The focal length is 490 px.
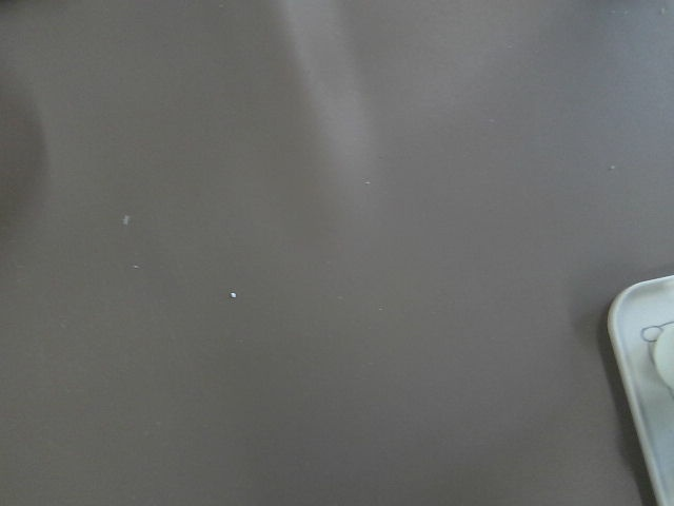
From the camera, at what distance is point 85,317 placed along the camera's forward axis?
366 mm

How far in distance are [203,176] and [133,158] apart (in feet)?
0.187

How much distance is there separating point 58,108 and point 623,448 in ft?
1.682

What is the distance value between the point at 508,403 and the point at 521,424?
18 millimetres

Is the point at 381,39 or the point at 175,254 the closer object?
the point at 175,254

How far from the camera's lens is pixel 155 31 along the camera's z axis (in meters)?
0.399

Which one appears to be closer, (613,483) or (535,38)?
(613,483)

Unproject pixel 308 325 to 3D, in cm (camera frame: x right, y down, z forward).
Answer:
(-2.2, 5.3, 37.3)

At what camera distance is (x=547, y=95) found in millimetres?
408

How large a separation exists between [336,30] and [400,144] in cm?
11.1

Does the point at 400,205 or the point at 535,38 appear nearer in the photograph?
the point at 400,205

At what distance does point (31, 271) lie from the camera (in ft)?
1.210

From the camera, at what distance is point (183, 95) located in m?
0.393

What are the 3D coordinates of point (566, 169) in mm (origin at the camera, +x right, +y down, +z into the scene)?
(187, -71, 400)

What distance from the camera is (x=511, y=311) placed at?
38.2 centimetres

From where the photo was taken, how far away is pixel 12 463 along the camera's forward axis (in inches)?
13.79

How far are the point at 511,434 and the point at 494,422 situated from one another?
0.051ft

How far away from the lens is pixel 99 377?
0.361 meters

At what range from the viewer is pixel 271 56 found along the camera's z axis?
0.401 meters

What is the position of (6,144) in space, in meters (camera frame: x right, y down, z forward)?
(-0.258, -0.087, 0.381)

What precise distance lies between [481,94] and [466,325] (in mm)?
190
